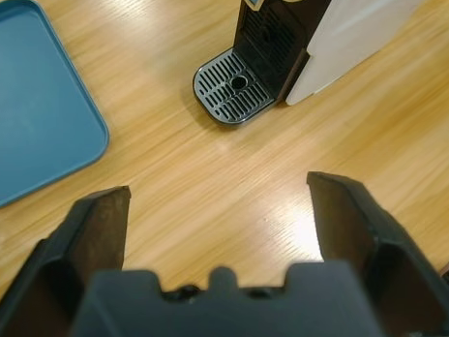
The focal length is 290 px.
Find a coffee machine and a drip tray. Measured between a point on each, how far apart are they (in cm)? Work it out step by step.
Coffee machine: pixel (314, 15), depth ≈ 22.2 cm
Drip tray: pixel (232, 94), depth ≈ 33.9 cm
Difference across the image ≈ 5.8 cm
Depth difference = 33.9 − 22.2 = 11.7 cm
Total distance = √(difference across the image² + depth difference²) = √(5.8² + 11.7²) = 13.1 cm
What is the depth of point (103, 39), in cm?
35.9
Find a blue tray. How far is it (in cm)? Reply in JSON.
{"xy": [15, 120], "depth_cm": 33.1}
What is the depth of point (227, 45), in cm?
37.3
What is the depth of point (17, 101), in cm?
33.5
